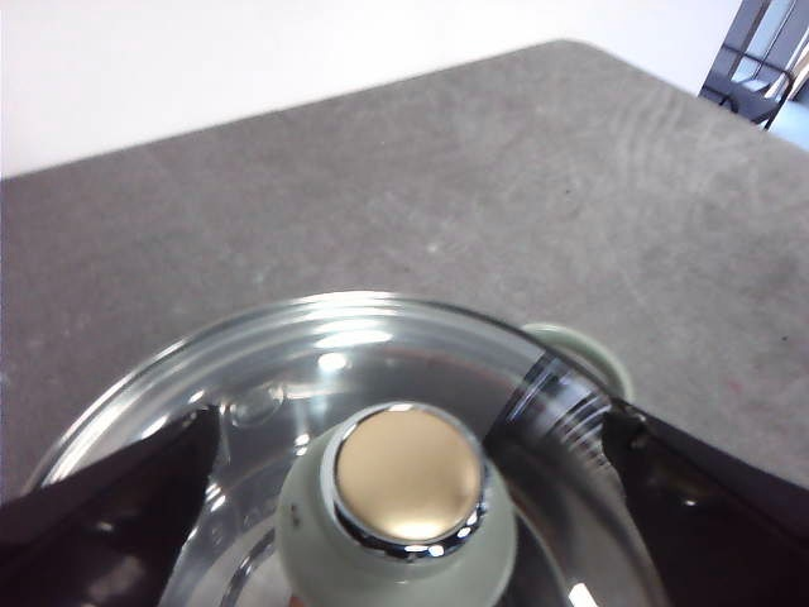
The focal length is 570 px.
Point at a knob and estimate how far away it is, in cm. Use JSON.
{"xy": [407, 486], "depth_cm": 14.9}
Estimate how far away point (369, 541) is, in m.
0.14
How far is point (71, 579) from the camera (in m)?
0.08
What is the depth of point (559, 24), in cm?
88.8
